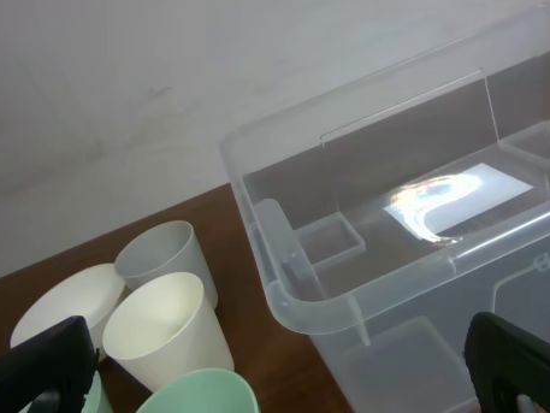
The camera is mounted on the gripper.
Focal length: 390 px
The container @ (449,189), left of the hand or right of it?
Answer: right
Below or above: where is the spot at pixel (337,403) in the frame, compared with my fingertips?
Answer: below
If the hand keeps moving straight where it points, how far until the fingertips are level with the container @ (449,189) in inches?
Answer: 11.9
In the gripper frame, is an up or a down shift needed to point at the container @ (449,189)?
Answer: down
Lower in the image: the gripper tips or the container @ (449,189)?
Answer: the gripper tips
